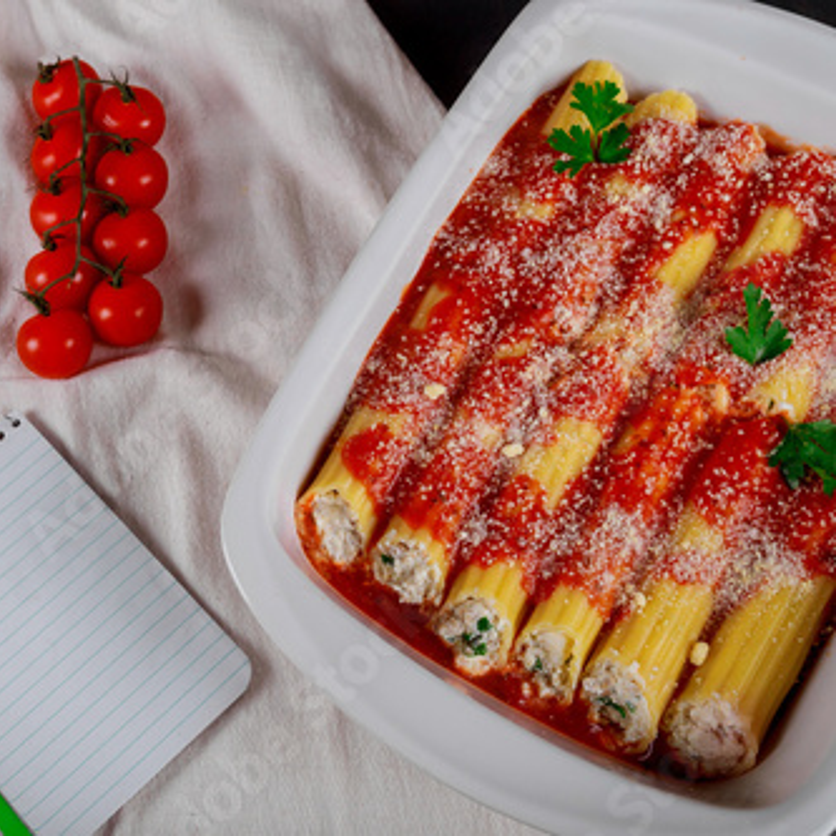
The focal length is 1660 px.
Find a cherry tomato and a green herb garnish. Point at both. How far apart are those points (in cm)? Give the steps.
Cherry tomato: at (56, 342), depth: about 53.1 cm
Green herb garnish: at (601, 131), depth: about 49.0 cm
Gap in the image plane: about 17.5 cm
Depth gap = 53.1 - 49.0 = 4.1 cm
Total distance = sqrt(gap in the image plane^2 + depth gap^2) = sqrt(17.5^2 + 4.1^2) = 18.0 cm
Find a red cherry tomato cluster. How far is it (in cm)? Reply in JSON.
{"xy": [94, 217], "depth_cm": 55.7}
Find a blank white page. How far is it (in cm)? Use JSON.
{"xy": [41, 628], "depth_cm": 51.8}
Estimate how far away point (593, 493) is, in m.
0.475
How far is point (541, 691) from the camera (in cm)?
46.0
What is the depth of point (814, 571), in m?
0.453
